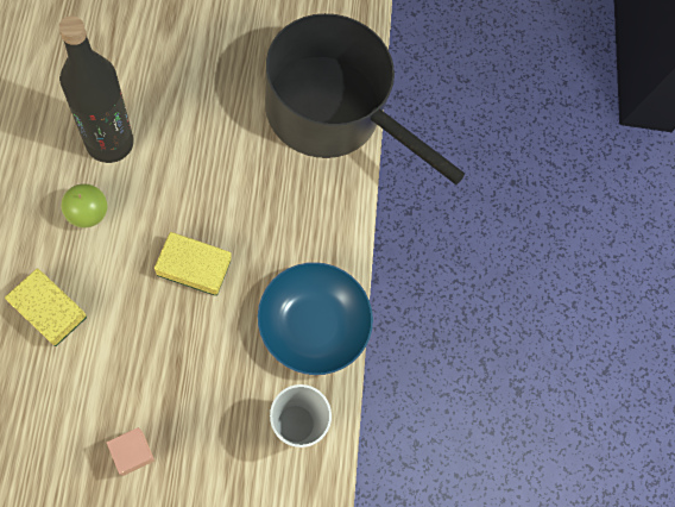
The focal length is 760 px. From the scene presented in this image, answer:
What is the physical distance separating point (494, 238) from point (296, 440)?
108.8cm

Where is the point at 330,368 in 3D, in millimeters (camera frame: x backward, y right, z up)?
(-1101, -10, -166)

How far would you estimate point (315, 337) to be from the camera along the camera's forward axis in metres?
1.141

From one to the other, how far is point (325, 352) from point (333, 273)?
120 millimetres

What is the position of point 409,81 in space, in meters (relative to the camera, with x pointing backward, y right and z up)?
(-2.144, 0.203, 0.485)

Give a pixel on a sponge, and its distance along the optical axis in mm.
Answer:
[193, 263], 1122 mm

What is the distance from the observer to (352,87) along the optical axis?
1.293 metres

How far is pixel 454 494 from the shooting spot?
178.3 centimetres

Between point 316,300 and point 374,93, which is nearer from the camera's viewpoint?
point 316,300

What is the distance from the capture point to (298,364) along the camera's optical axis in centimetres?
110.4

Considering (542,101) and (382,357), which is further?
(542,101)

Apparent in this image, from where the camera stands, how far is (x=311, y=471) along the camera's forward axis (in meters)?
1.079

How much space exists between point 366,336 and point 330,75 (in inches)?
18.25

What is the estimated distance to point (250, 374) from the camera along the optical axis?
1114mm

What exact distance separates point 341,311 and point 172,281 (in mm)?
260

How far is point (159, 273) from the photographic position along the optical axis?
1.124 m

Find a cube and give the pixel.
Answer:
(130,451)

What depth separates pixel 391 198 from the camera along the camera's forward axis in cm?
201.7

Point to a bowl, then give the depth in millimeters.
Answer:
(315,318), 1150 millimeters

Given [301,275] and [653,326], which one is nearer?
[301,275]
